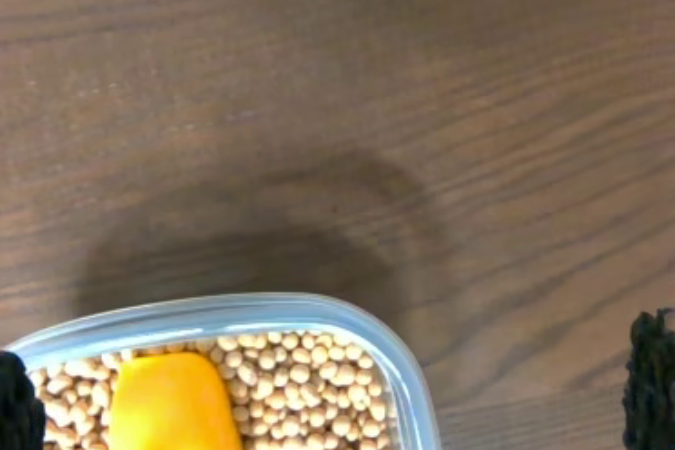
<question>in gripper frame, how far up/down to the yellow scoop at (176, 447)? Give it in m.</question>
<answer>The gripper should go 0.075 metres down.</answer>
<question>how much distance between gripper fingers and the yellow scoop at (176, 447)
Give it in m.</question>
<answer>Looks like 0.103 metres.</answer>
